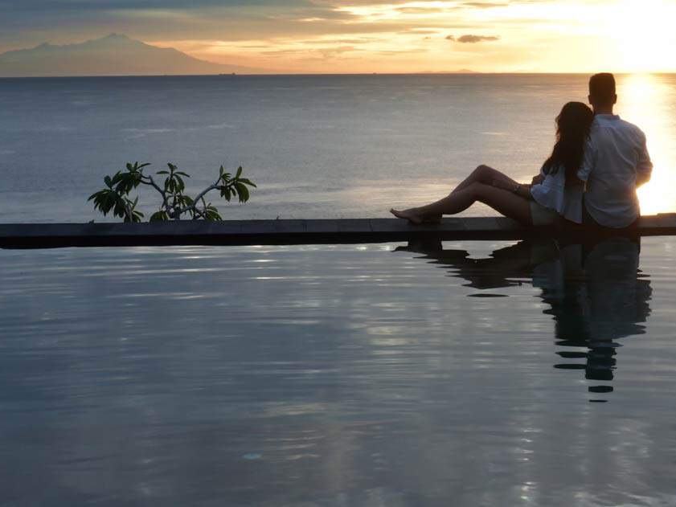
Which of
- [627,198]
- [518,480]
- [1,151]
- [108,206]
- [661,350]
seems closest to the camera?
[518,480]

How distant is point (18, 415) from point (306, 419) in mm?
1114

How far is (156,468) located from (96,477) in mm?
190

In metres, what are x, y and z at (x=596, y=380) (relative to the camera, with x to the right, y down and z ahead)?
(1.08, 0.53, 4.84)

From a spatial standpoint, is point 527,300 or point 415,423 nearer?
point 415,423

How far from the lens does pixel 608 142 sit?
8.64 metres

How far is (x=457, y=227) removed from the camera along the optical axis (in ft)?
30.7

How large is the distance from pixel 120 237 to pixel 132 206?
18.1 ft

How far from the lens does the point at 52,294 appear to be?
23.8 ft

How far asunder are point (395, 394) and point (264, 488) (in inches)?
45.8

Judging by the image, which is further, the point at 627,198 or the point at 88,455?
the point at 627,198

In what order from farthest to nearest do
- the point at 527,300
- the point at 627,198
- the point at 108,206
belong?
the point at 108,206, the point at 627,198, the point at 527,300

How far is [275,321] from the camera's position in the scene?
6.24 m

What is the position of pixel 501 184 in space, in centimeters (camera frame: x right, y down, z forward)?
(129, -54, 916)

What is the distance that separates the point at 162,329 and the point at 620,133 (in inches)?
162

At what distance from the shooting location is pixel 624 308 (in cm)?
644

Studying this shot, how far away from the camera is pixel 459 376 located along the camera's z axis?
4940mm

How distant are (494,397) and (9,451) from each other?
1818mm

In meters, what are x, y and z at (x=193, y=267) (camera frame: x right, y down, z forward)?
(-1.00, 0.09, 8.18)

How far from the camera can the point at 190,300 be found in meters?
6.91

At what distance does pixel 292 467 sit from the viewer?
3.81m

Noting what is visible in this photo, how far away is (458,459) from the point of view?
3.84 metres

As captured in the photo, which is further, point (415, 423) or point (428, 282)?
point (428, 282)
